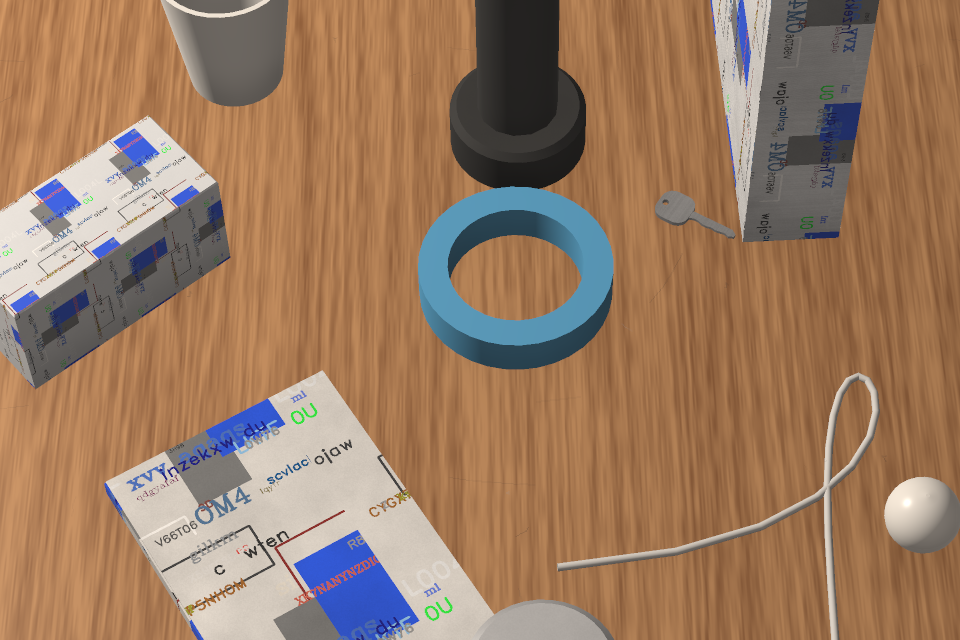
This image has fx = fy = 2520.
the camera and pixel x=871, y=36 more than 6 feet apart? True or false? False
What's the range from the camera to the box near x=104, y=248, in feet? 4.4
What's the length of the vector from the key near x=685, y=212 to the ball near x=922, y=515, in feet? 0.8
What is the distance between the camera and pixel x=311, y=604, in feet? 4.3
